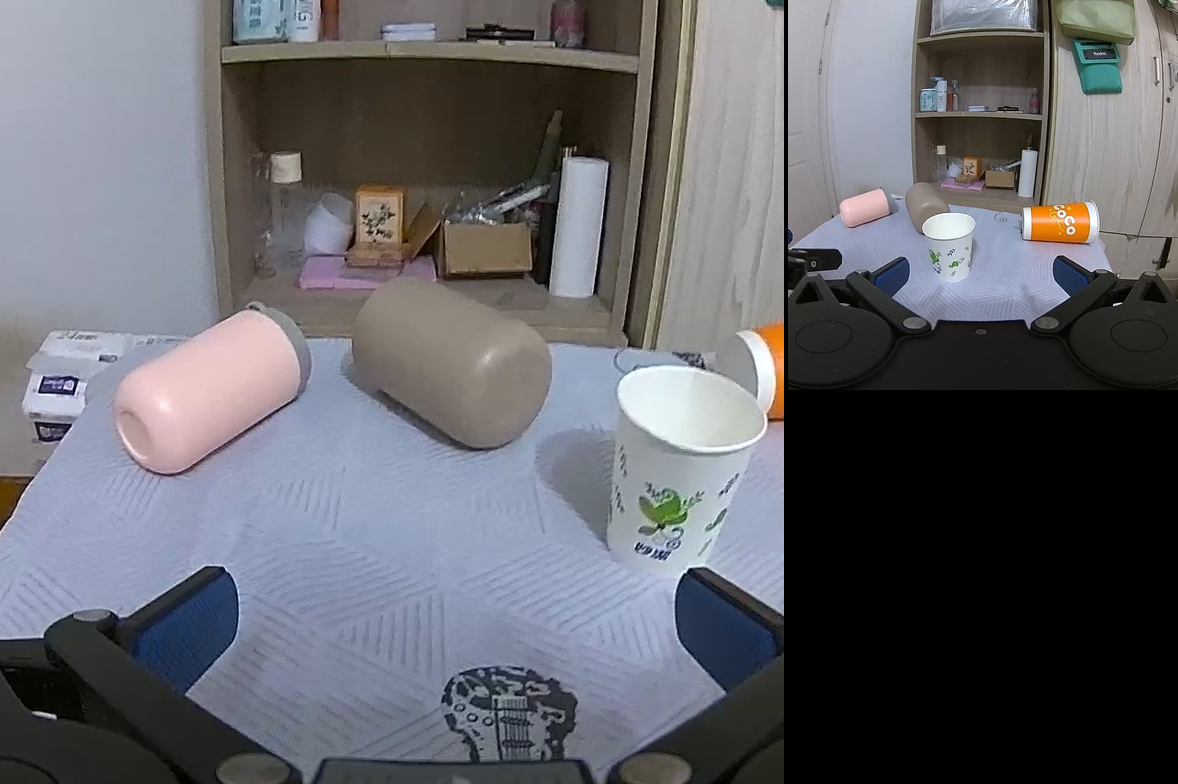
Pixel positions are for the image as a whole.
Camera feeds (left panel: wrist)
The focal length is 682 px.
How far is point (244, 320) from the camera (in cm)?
36.8
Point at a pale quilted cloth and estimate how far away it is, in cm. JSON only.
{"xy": [369, 545], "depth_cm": 30.2}
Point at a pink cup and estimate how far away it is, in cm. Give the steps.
Location: (210, 402)
Endpoints: (181, 342), (241, 435)
Size in pixels = √((241 − 181)² + (435 − 342)²) = 111 px
Physical size ≈ 5.9 cm
Depth = focal length × physical size / size in pixels = 682 × 5.9 / 111 = 36.3 cm
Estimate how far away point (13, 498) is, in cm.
126.5
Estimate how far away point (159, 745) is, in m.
0.06
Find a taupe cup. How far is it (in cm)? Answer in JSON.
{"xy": [452, 362], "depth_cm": 35.0}
